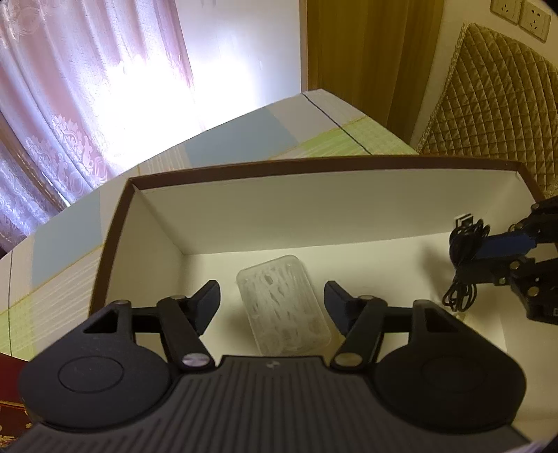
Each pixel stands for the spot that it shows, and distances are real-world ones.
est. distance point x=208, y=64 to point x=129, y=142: 59.0 cm
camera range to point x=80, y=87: 75.5 cm
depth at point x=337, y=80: 44.4 cm
